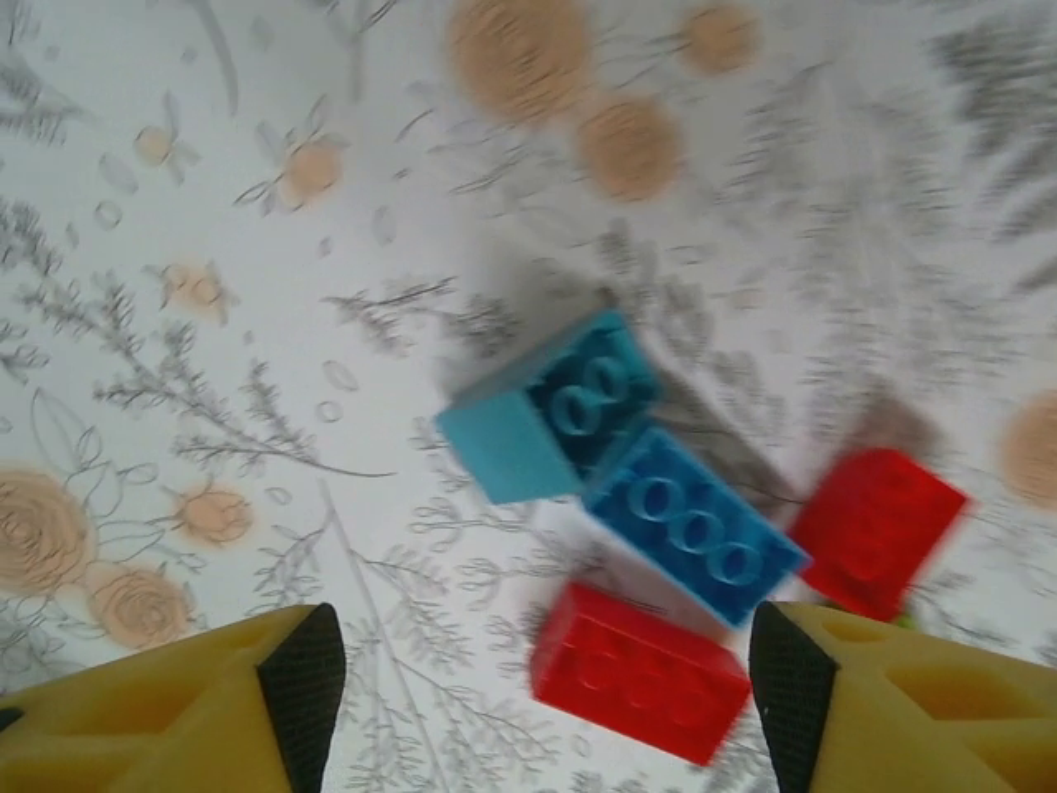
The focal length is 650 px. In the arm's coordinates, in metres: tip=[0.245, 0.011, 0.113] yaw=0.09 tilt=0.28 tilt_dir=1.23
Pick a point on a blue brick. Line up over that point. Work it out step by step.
Blue brick: pixel (545, 425)
Spot straight below the gripper: (507, 469)
Offset right in the picture ~ 0.009 m
Offset up in the picture ~ 0.013 m
Picture right, in the arm's axes = (cos(yaw), sin(yaw)) = (cos(0.09), sin(0.09)) = (0.996, 0.090)
Picture up, in the arm's axes = (-sin(yaw), cos(yaw)) = (-0.090, 0.996)
Move = offset right * picture right + offset up * picture up = 0.009 * (0.996, 0.090) + 0.013 * (-0.090, 0.996) = (0.008, 0.014) m
Target = tip + move = (0.245, 0.011) + (0.008, 0.014) = (0.253, 0.025) m
Length of the move = sqrt(0.008**2 + 0.014**2) = 0.016 m
Lined up already (within 0.02 m)? 0.016 < 0.02, so yes
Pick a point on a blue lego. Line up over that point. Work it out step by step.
Blue lego: pixel (666, 504)
Spot straight below the gripper: (507, 469)
Offset right in the picture ~ 0.045 m
Offset up in the picture ~ -0.014 m
Picture right, in the arm's axes = (cos(yaw), sin(yaw)) = (cos(0.09), sin(0.09)) = (0.996, 0.090)
Picture up, in the arm's axes = (-sin(yaw), cos(yaw)) = (-0.090, 0.996)
Move = offset right * picture right + offset up * picture up = 0.045 * (0.996, 0.090) + (-0.014) * (-0.090, 0.996) = (0.046, -0.010) m
Target = tip + move = (0.245, 0.011) + (0.046, -0.010) = (0.291, 0.001) m
Length of the move = sqrt(0.046**2 + (-0.010)**2) = 0.047 m
Lined up already (within 0.02 m)? 0.047 >= 0.02, so no
